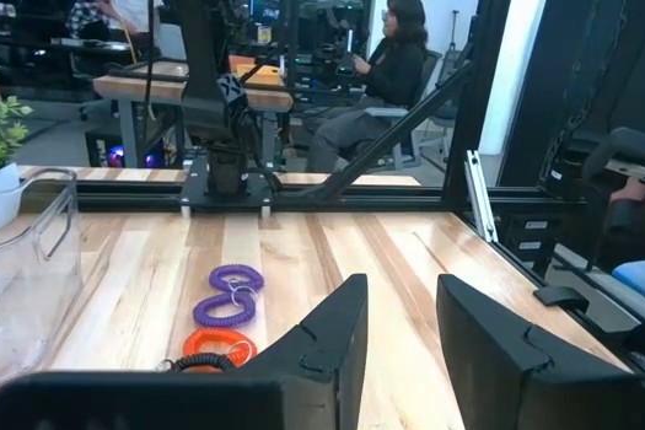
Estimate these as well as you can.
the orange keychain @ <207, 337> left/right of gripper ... left
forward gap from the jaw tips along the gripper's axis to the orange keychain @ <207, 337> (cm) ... 18.7
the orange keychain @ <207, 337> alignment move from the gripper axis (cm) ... left 14.8 and down 14.9
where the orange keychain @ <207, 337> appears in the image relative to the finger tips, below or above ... below
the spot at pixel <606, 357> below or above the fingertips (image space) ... below
